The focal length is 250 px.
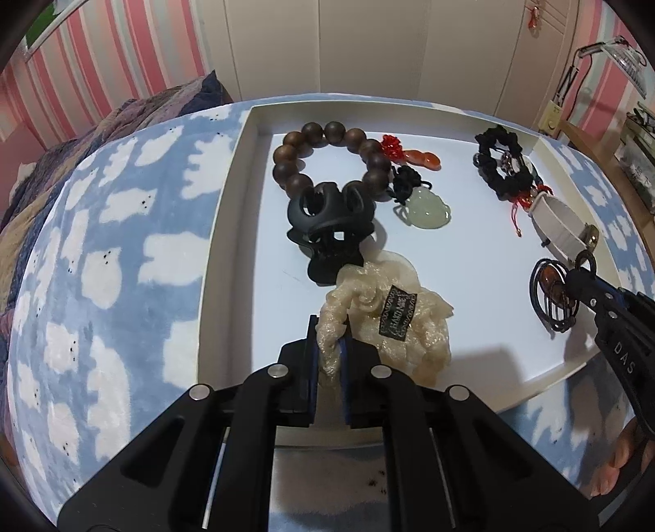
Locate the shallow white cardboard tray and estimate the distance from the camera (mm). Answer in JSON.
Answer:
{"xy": [223, 262], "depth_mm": 134}

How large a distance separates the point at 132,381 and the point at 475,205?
0.941 ft

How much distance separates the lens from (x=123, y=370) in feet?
0.377

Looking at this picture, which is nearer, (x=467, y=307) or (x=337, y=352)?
(x=337, y=352)

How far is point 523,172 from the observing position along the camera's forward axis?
0.569 feet

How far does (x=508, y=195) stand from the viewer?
7.52 inches

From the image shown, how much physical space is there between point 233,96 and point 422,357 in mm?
1111

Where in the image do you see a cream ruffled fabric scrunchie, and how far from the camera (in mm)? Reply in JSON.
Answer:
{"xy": [385, 323], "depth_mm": 116}

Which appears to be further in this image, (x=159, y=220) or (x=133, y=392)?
(x=159, y=220)

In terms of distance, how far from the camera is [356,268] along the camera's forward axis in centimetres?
13.4

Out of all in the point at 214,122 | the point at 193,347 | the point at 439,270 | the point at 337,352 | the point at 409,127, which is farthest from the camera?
the point at 214,122

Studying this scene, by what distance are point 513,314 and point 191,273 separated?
221 mm

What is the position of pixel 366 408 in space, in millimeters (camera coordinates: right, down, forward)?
(12, 44, 67)

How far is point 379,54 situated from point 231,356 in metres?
1.012

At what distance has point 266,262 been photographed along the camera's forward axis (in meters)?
0.156

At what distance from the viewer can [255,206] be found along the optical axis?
0.175m

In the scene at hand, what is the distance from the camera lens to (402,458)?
4.4 cm

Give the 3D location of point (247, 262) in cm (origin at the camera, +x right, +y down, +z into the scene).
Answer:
(-5.0, 0.0, 15.3)

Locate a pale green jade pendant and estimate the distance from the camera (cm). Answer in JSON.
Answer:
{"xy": [430, 207], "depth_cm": 16.7}

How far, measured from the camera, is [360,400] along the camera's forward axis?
0.229 ft

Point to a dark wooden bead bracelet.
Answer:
[328, 160]
